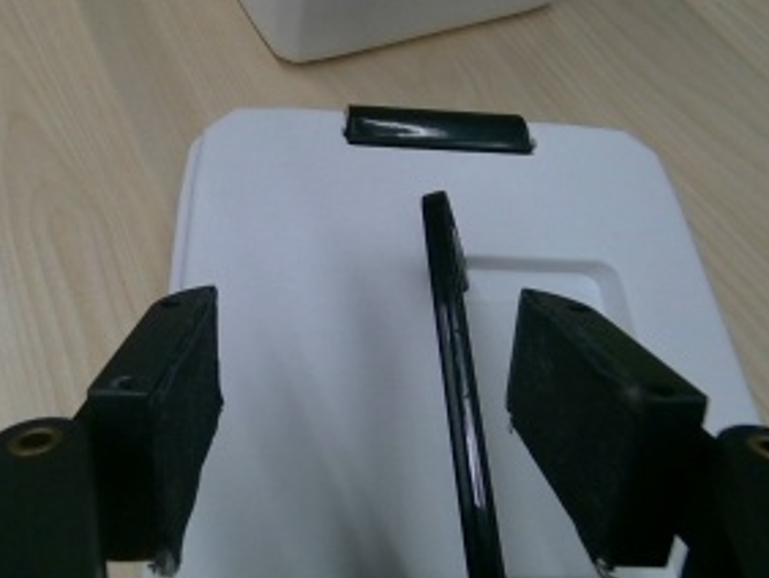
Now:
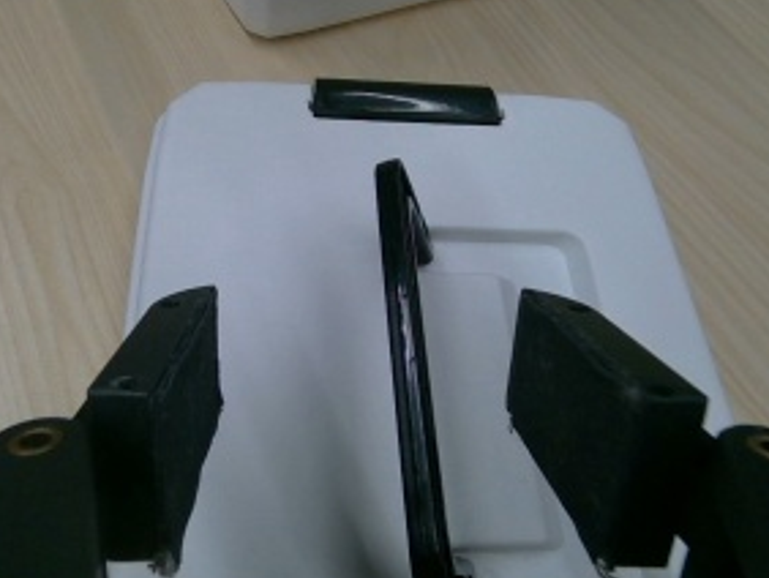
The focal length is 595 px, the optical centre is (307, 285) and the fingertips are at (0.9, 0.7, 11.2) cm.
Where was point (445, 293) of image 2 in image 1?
[484, 320]
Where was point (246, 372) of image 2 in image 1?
[274, 382]
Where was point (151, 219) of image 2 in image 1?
[188, 244]
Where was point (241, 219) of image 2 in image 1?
[277, 244]
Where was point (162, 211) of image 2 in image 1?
[199, 236]
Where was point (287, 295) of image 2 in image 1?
[325, 320]
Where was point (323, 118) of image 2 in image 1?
[358, 145]
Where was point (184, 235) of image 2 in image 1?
[220, 261]
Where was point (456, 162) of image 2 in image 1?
[491, 190]
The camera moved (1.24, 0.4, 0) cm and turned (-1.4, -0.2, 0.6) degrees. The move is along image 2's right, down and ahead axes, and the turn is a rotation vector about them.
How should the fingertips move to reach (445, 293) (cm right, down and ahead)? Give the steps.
In image 1: (484, 320)
Lens distortion: small
With the camera's turn undone = (484, 320) rotated by (1.4, 0.2, -0.6) degrees = (486, 304)
Disparity in x = 486 - 445 = 41 px
Pixels from centre = 486 - 307 = 179 px
Depth = (focal length * move right - pixels from centre * move ahead) / disparity = (595 * 1.24 - 179 * 0) / 41 = (737.8 - 0) / 41 = 737.8 / 41 = 18.0 cm
Right of the camera = (x - centre x) * depth / focal length = (445 - 307) * 18.0 / 595 = 4.2 cm
Down from the camera = (y - centre y) * depth / focal length = (293 - 285) * 18.0 / 595 = 0.2 cm
Offset = (right, down, depth) - fingertips = (4.2, 0.2, 18.0) - (0.9, 0.7, 11.2) = (3.3, -0.5, 6.8) cm
Between the fingers? no
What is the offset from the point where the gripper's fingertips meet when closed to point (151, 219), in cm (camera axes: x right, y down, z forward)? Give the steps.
In image 1: (188, 244)
Lens distortion: small
With the camera's turn undone = (188, 244) rotated by (1.4, 0.2, -0.6) degrees = (189, 231)
Disparity in x = 189 - 151 = 38 px
Pixels from centre = 189 - 307 = -118 px
Depth = (focal length * move right - pixels from centre * move ahead) / disparity = (595 * 1.24 - (-118) * 0) / 38 = (737.8 - 0) / 38 = 737.8 / 38 = 19.4 cm
Right of the camera = (x - centre x) * depth / focal length = (151 - 307) * 19.4 / 595 = -5.1 cm
Down from the camera = (y - centre y) * depth / focal length = (219 - 285) * 19.4 / 595 = -2.2 cm
Offset = (right, down, depth) - fingertips = (-5.1, -2.2, 19.4) - (0.9, 0.7, 11.2) = (-6.0, -2.9, 8.2) cm
Between the fingers? no
